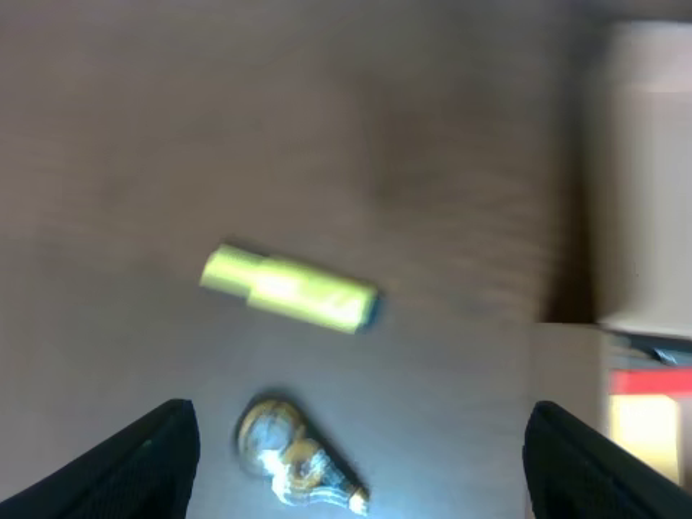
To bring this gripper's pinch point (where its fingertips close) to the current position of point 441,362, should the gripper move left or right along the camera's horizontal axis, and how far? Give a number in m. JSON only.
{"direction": "right", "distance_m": 0.063}

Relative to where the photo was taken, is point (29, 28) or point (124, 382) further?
point (29, 28)

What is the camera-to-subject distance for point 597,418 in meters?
0.211

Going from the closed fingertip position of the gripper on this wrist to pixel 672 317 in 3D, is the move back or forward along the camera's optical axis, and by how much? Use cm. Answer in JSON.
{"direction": "forward", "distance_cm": 14.9}

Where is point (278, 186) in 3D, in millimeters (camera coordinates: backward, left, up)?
(-328, 46, 51)

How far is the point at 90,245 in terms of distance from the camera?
33.1 centimetres

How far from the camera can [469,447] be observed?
30.5 cm

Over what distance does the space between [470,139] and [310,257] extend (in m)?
0.138

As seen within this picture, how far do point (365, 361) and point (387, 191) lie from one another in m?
0.117

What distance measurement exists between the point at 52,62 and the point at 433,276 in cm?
31.6

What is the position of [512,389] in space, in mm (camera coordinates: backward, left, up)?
(-307, -111, -87)

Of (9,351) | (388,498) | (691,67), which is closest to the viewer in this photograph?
(691,67)

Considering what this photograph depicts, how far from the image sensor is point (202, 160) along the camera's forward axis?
333 mm

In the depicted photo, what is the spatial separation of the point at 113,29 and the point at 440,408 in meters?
0.357

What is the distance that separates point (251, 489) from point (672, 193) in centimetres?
31.2

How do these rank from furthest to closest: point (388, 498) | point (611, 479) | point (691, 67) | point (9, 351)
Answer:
point (9, 351), point (388, 498), point (691, 67), point (611, 479)

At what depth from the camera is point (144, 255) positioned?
329mm

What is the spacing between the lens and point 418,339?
1.028ft

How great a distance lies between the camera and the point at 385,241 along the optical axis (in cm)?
32.0

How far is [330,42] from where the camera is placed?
0.336m

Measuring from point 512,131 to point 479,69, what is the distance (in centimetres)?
5.0

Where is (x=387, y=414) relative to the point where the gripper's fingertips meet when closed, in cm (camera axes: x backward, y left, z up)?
(-21.5, -2.6, -6.9)

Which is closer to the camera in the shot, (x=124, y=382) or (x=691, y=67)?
(x=691, y=67)

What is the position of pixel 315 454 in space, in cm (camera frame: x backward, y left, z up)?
(-30.9, 2.0, -12.9)

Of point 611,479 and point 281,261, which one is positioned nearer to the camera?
point 611,479

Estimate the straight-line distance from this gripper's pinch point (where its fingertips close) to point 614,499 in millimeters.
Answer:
48

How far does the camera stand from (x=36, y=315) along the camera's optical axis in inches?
12.95
